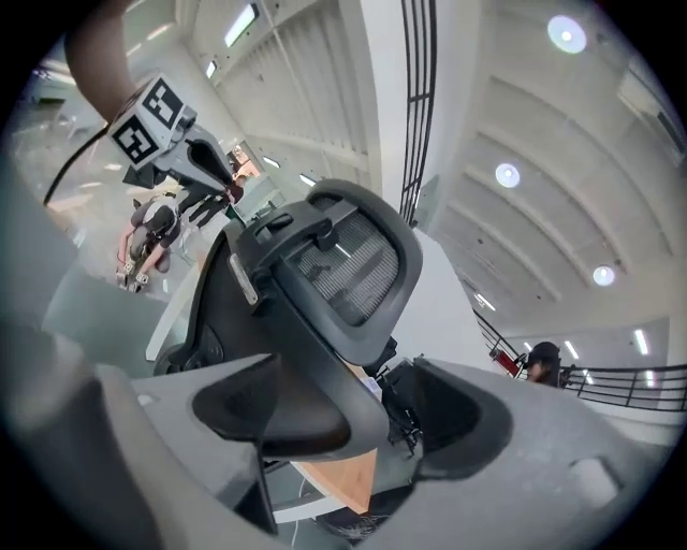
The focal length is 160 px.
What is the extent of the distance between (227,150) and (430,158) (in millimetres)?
5920

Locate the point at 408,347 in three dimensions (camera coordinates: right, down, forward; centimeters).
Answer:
(124.5, 144.9, 293.2)

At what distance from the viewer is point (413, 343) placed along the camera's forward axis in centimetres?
295.0

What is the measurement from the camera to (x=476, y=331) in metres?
2.812

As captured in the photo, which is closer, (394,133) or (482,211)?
(394,133)

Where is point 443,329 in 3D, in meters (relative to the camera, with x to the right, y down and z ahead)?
(2.038, 1.136, 2.962)

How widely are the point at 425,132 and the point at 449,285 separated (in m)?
3.022

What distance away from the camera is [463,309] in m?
3.037

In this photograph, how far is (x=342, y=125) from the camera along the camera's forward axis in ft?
5.344

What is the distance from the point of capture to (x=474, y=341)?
2.749 m

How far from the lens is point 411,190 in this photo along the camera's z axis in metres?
2.782

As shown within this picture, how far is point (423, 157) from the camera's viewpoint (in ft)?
7.163

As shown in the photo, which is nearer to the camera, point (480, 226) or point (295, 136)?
point (295, 136)

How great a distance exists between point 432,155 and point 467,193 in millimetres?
2975

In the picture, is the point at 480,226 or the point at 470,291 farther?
the point at 470,291

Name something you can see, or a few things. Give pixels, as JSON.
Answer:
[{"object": "chair", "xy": [344, 263]}]

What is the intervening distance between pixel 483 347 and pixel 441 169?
4.213 m

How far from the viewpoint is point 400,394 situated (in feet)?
6.516
